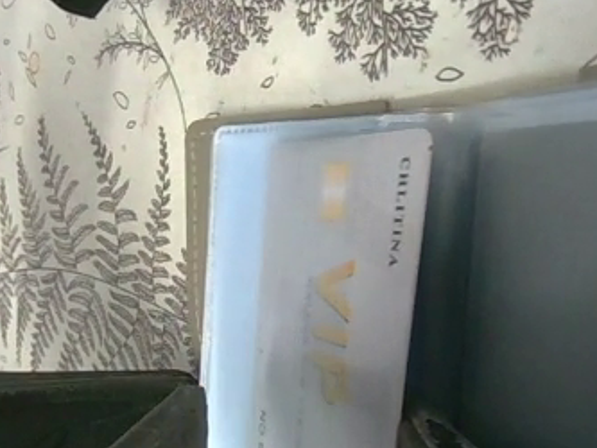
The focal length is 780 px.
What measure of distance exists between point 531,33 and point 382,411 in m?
0.069

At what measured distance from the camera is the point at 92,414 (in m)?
0.173

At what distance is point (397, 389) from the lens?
12.8 centimetres

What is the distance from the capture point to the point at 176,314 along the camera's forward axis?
8.13 inches

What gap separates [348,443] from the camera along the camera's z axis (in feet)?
0.450

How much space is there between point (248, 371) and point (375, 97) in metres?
0.062

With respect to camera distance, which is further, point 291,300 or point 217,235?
point 217,235

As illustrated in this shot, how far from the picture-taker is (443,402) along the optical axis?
0.444ft

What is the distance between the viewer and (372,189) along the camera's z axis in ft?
0.439

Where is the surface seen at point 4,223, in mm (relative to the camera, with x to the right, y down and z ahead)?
(-107, 0, 284)

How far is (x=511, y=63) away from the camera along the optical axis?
0.451 ft

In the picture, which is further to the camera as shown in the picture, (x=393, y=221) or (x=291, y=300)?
(x=291, y=300)

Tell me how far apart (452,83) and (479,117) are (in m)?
0.011

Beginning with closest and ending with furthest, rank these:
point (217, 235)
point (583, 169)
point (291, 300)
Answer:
point (583, 169)
point (291, 300)
point (217, 235)

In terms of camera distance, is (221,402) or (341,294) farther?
(221,402)

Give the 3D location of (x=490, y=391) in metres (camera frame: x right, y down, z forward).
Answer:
(0.033, 0.029, 0.131)

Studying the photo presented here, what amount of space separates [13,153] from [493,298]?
203 millimetres

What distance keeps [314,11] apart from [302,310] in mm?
67

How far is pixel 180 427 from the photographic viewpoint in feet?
0.382

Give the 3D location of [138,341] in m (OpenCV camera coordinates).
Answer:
(-0.045, 0.034, 0.219)

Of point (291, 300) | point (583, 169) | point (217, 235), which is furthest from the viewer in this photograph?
point (217, 235)

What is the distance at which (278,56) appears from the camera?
0.180 m

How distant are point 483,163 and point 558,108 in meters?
0.015
